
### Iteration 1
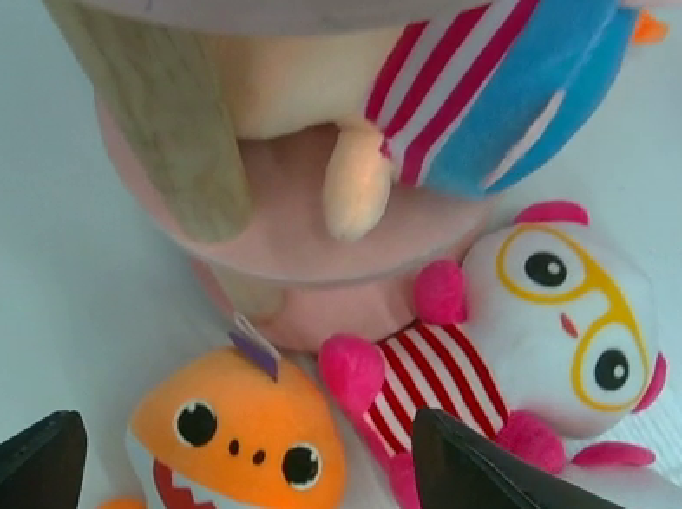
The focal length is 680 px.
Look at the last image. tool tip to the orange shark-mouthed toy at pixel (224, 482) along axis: 8.1 centimeters

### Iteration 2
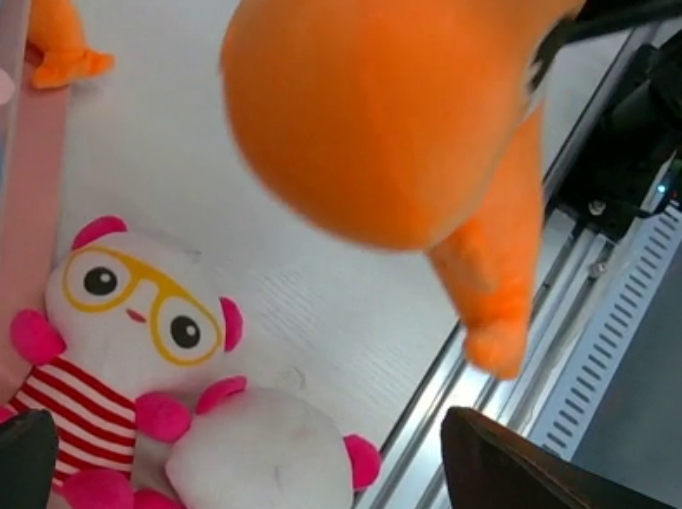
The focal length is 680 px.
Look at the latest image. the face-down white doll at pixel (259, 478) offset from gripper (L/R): right 0.9 centimeters
